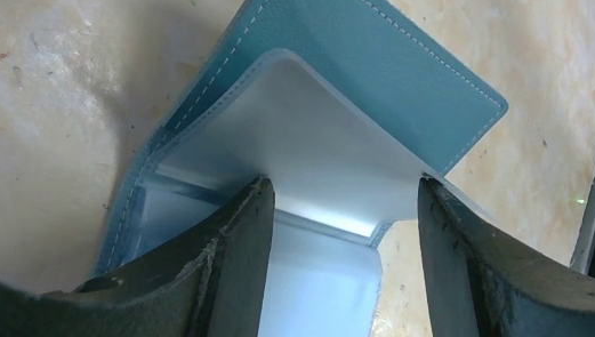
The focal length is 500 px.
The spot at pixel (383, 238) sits 8.0 in from the camera.
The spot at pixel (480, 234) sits 3.8 in from the camera.
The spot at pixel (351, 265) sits 7.1 in from the camera.
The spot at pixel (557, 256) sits 12.6 in from the camera.
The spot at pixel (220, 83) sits 5.0 in from the camera.
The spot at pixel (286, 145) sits 5.4 in from the camera.
